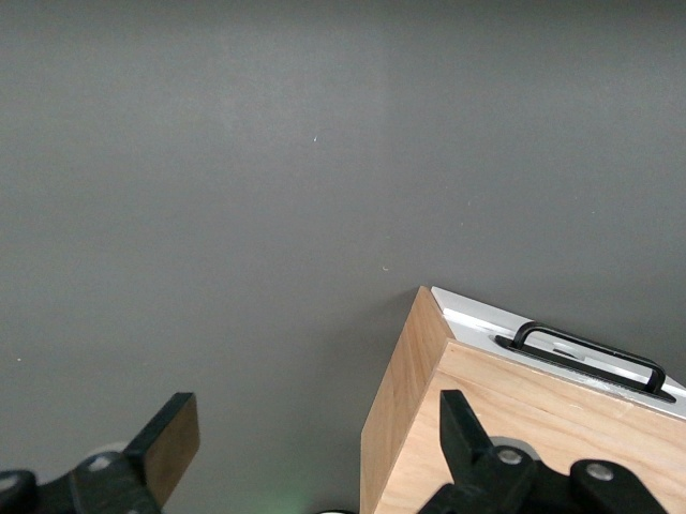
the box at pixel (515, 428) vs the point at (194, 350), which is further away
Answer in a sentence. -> For the box at pixel (515, 428) versus the point at (194, 350), the deeper object is the point at (194, 350).
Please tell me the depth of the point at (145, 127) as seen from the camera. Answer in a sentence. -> Judging by eye, the point at (145, 127) is 57.2 centimeters from the camera.
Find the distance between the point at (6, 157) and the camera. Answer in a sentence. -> The depth of the point at (6, 157) is 58.9 centimeters.
